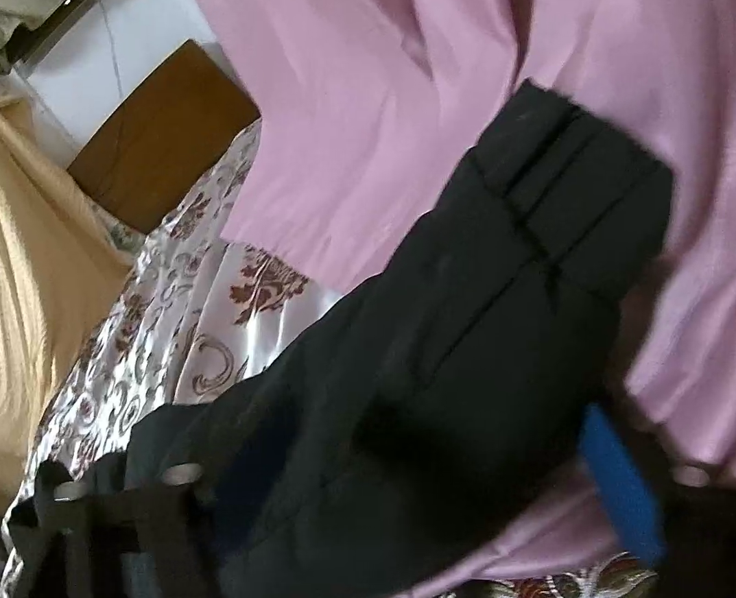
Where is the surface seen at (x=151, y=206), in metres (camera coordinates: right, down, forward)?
(-0.832, -0.335, 1.432)

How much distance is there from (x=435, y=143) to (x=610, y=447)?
0.218 meters

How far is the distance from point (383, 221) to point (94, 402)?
69.8 cm

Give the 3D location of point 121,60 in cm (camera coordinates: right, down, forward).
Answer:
(-102.2, -90.2, 126.9)

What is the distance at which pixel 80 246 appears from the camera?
1.313m

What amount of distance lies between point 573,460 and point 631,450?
33 millimetres

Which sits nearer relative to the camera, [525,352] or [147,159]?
[525,352]

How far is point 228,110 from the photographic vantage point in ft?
4.760

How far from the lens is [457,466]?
0.105 m

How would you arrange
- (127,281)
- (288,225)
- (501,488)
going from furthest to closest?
(127,281) → (288,225) → (501,488)

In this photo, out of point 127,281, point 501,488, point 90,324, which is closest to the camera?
point 501,488

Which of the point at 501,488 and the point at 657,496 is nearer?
the point at 657,496

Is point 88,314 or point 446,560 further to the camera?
point 88,314

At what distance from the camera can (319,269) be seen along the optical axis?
1.000 feet

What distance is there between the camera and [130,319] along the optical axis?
75.0 cm

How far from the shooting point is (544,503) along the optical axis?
10.4 cm

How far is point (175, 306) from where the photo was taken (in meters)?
0.612

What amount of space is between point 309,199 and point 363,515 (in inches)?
13.14

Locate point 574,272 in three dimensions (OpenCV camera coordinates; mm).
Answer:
(55, -7, 104)

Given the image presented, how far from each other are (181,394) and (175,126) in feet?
4.728

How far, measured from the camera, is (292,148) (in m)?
0.488

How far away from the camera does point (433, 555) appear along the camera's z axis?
10.4cm

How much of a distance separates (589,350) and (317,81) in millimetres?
444
